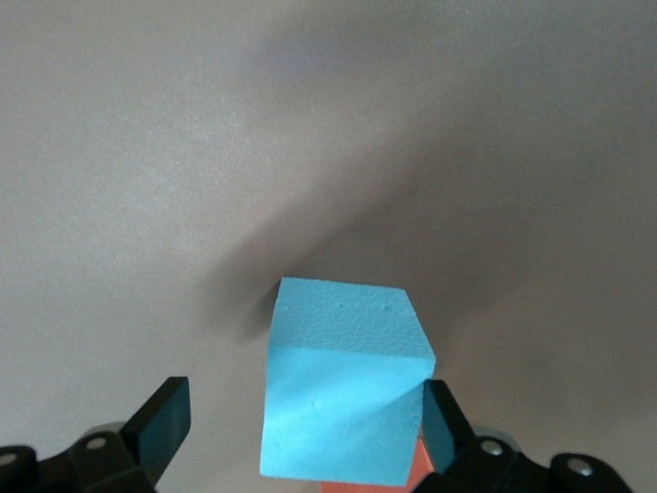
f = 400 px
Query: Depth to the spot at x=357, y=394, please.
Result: 14.2 centimetres
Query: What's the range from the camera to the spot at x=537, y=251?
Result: 18.6 centimetres
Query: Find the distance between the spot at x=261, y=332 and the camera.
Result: 19.9 centimetres
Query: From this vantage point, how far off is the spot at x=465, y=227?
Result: 18.2 centimetres
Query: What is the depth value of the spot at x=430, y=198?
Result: 17.7 centimetres
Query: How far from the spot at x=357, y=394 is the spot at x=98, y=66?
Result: 16.3 centimetres
